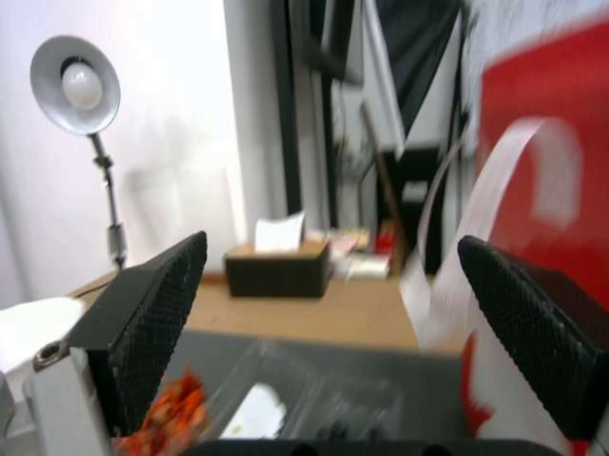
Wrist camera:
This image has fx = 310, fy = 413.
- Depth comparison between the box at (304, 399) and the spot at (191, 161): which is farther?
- The spot at (191, 161)
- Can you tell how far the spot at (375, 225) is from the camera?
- 2777 mm
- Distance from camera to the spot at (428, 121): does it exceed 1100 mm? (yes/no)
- Yes
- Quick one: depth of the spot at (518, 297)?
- 89 mm
